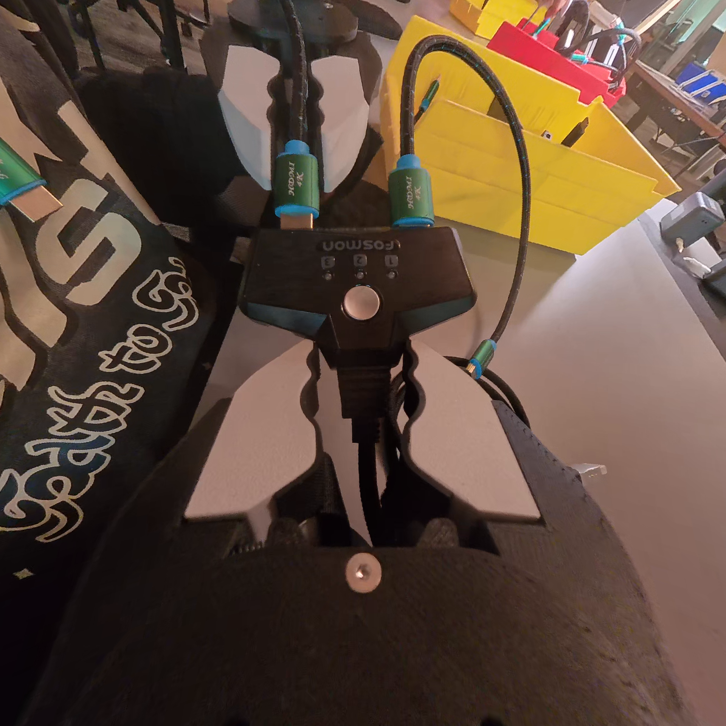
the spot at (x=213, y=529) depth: 0.060 m
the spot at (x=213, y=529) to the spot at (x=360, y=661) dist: 0.035 m
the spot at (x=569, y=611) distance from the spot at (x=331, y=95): 0.204 m
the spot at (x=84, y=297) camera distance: 0.170 m
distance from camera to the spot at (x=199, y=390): 0.186 m
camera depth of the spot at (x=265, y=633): 0.043 m
